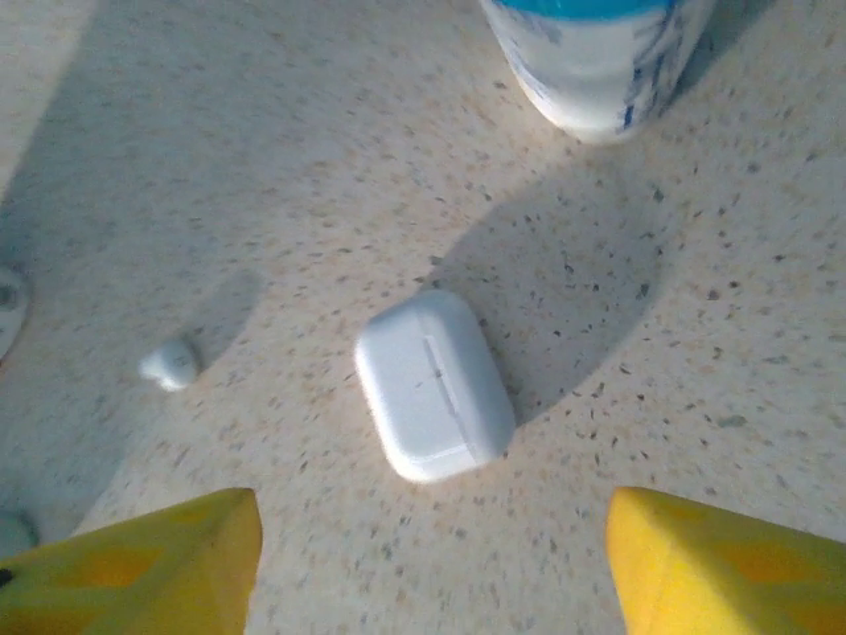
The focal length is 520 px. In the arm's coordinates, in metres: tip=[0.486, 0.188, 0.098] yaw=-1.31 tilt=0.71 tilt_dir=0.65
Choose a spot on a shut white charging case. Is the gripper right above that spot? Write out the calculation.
Shut white charging case: at (435, 384)
Going straight down, the gripper lands at: (511, 470)
Gap right in the image ≈ -0.019 m
Gap up in the image ≈ 0.028 m
Image right, in the arm's axes = (cos(yaw), sin(yaw)) = (cos(-1.31), sin(-1.31)) = (0.258, -0.966)
Image up, in the arm's axes = (-sin(yaw), cos(yaw)) = (0.966, 0.258)
Move = gap right × image right + gap up × image up = -0.019 × (0.258, -0.966) + 0.028 × (0.966, 0.258) = (0.022, 0.026) m
Goal = tip + move = (0.486, 0.188) + (0.022, 0.026) = (0.508, 0.214) m
Length of the move = √(0.022² + 0.026²) = 0.034 m
Lined up (within 0.02 m)? 0.034 ≥ 0.02, so no
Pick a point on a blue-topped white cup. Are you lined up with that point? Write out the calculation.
Blue-topped white cup: at (602, 60)
Going straight down, the gripper lands at: (511, 470)
Gap right in the image ≈ 0.036 m
Gap up in the image ≈ 0.098 m
Image right, in the arm's axes = (cos(yaw), sin(yaw)) = (cos(-1.31), sin(-1.31)) = (0.258, -0.966)
Image up, in the arm's axes = (-sin(yaw), cos(yaw)) = (0.966, 0.258)
Move = gap right × image right + gap up × image up = 0.036 × (0.258, -0.966) + 0.098 × (0.966, 0.258) = (0.104, -0.009) m
Goal = tip + move = (0.486, 0.188) + (0.104, -0.009) = (0.590, 0.179) m
Length of the move = √(0.104² + (-0.009)²) = 0.104 m
Lined up (within 0.02 m)? 0.104 ≥ 0.02, so no
